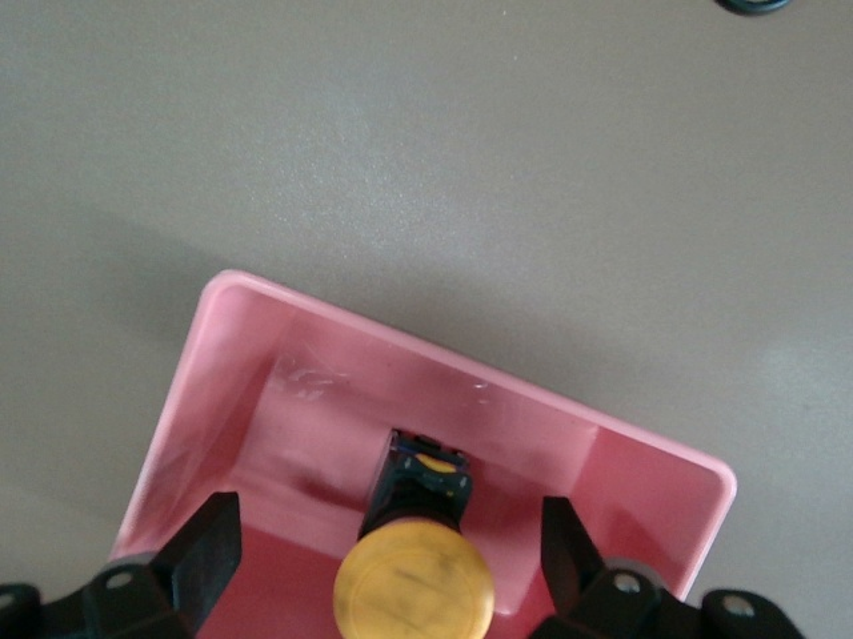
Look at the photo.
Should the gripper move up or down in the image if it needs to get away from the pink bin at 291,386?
down
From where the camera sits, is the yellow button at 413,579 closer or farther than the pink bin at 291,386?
closer
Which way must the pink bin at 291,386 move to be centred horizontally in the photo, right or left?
right
